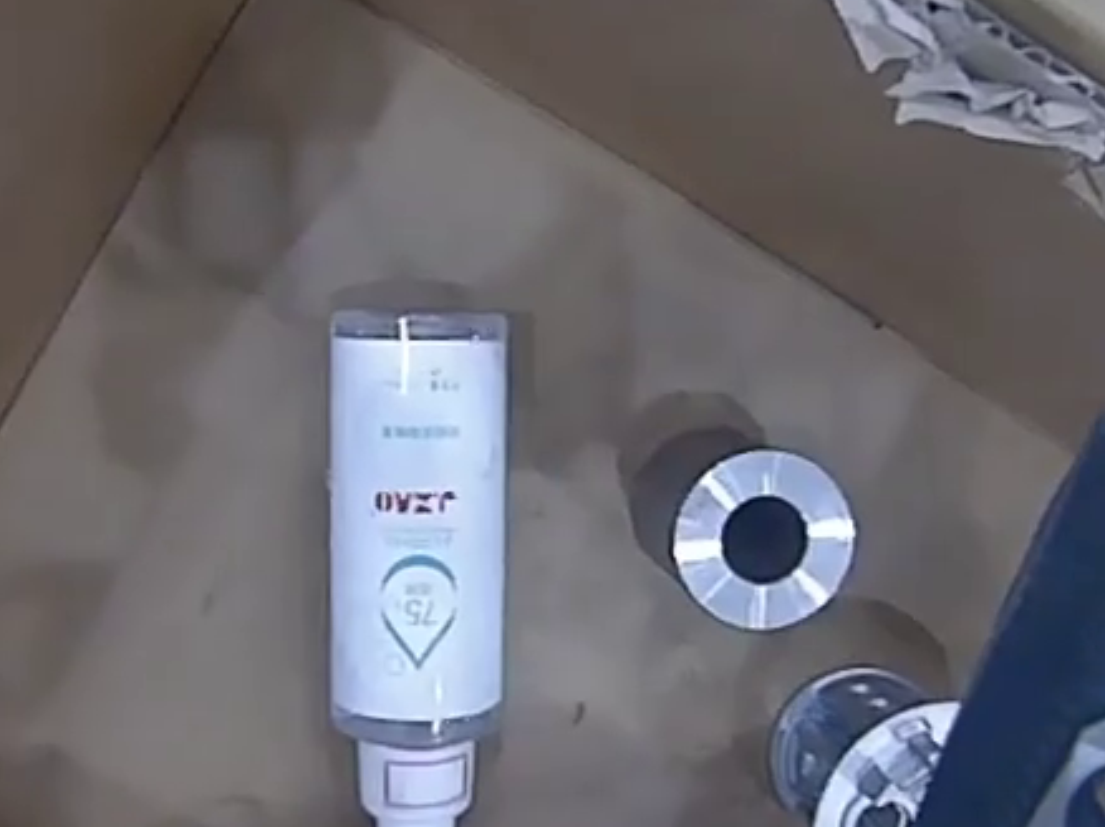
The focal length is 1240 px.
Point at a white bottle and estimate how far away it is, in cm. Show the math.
Position in the image: (409, 381)
Edges: (331, 610), (503, 610)
Size in the image = 503 - 331 = 172 px
True size ≈ 3.8 cm
Distance = focal length · true size / size in the image = 1240 · 3.8 / 172 = 27.4 cm
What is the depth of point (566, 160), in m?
0.301
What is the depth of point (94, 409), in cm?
30.0
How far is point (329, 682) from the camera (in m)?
0.306
